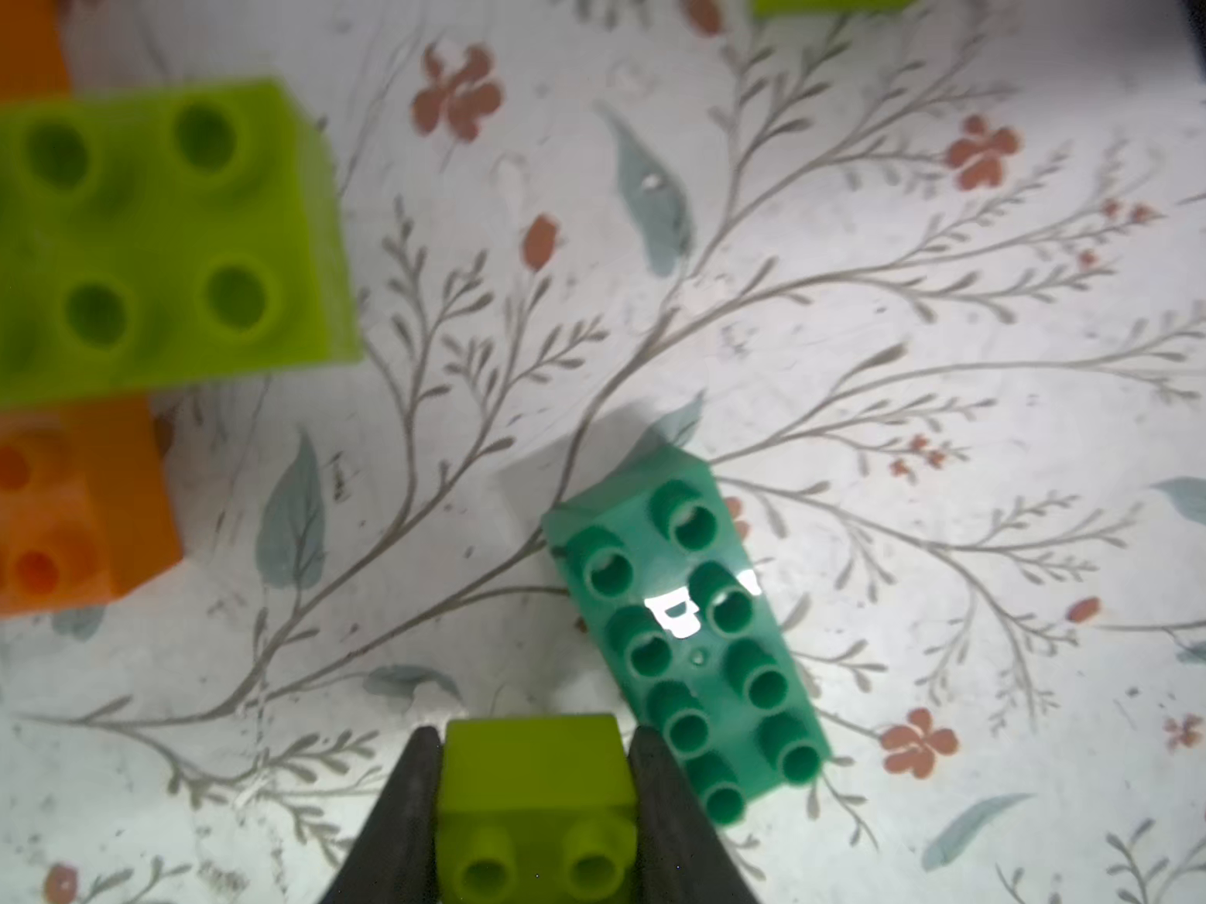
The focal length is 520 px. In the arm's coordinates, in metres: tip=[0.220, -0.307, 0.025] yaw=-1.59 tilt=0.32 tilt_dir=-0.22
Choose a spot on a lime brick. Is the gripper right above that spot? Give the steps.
Lime brick: at (532, 792)
Spot straight below the gripper: (544, 753)
Offset right in the image ≈ -0.003 m
Offset up in the image ≈ 0.008 m (measured parallel to the ground, though from here the point appears below the landing spot)
Image right, in the arm's axes = (cos(yaw), sin(yaw)) = (cos(-1.59), sin(-1.59)) = (-0.019, -1.000)
Image up, in the arm's axes = (-sin(yaw), cos(yaw)) = (1.000, -0.019)
Move = offset right × image right + offset up × image up = -0.003 × (-0.019, -1.000) + 0.008 × (1.000, -0.019) = (0.008, 0.003) m
Goal = tip + move = (0.220, -0.307) + (0.008, 0.003) = (0.228, -0.304) m
Length of the move = √(0.008² + 0.003²) = 0.009 m
Lined up (within 0.02 m)? 0.009 < 0.02, so yes
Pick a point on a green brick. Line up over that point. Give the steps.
Green brick: at (689, 643)
Spot straight below the gripper: (544, 753)
Offset right in the image ≈ 0.026 m
Offset up in the image ≈ 0.018 m
Image right, in the arm's axes = (cos(yaw), sin(yaw)) = (cos(-1.59), sin(-1.59)) = (-0.019, -1.000)
Image up, in the arm's axes = (-sin(yaw), cos(yaw)) = (1.000, -0.019)
Move = offset right × image right + offset up × image up = 0.026 × (-0.019, -1.000) + 0.018 × (1.000, -0.019) = (0.018, -0.026) m
Goal = tip + move = (0.220, -0.307) + (0.018, -0.026) = (0.238, -0.333) m
Length of the move = √(0.018² + (-0.026)²) = 0.032 m
Lined up before the move (within 0.02 m)? 0.032 ≥ 0.02, so no
